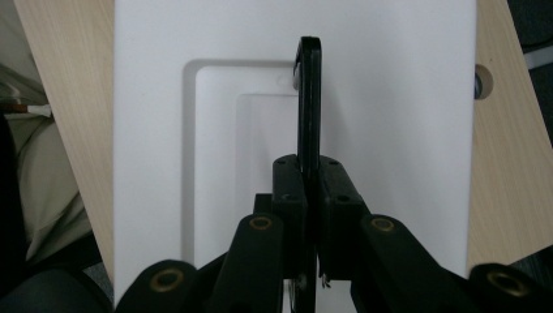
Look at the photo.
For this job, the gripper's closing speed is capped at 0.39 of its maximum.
> Compute the depth of the spot at pixel (77, 86) in camera coordinates.
The range from the camera to the spot at pixel (77, 86) is 30.5 centimetres.
> For this image, determine the depth of the spot at pixel (61, 206).
Looking through the camera, the spot at pixel (61, 206) is about 36.6 centimetres away.
> Where along the depth axis is the thin black handle at (309, 98), counting from the camera?
In camera coordinates, the thin black handle at (309, 98) has a depth of 8.9 centimetres.
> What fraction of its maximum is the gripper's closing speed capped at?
The closing speed is capped at 0.39 of its maximum.
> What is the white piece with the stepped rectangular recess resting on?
A light wood-coloured tabletop
> Need depth of the spot at pixel (44, 236) from the camera.
The distance between the camera and the spot at pixel (44, 236) comes out to 37.8 centimetres.
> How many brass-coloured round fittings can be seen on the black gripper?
Four
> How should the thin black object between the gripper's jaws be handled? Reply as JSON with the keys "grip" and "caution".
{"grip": "hold it firmly by its flat sides between both jaws", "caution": "keep it steady and avoid knocking it against the white surface"}
